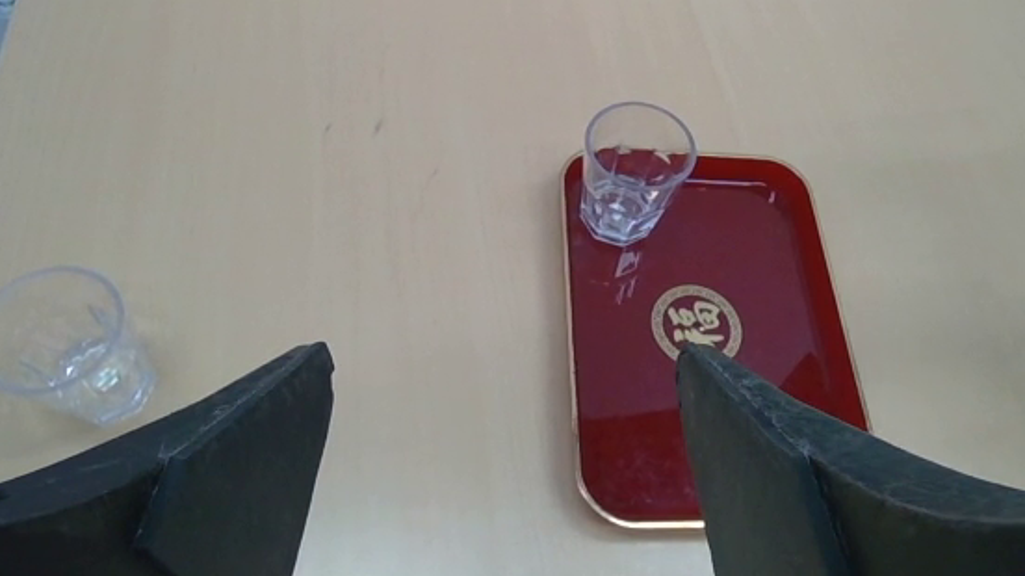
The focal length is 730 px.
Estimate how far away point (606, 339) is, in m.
0.423
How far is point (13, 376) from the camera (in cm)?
34.7
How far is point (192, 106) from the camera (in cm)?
48.1
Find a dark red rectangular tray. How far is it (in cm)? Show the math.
Location: (732, 268)
Edges: (570, 345), (844, 331)
Size in the image = √((844 - 570)² + (345 - 331)²) = 274 px
Real size ≈ 16.7 cm
Depth = focal length × real size / size in the image = 730 × 16.7 / 274 = 44.5 cm
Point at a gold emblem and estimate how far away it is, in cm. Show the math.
Location: (695, 314)
Edges: (652, 322), (737, 319)
Size in the image = √((737 - 652)² + (322 - 319)²) = 85 px
Real size ≈ 5.3 cm
Depth = focal length × real size / size in the image = 730 × 5.3 / 85 = 45.5 cm
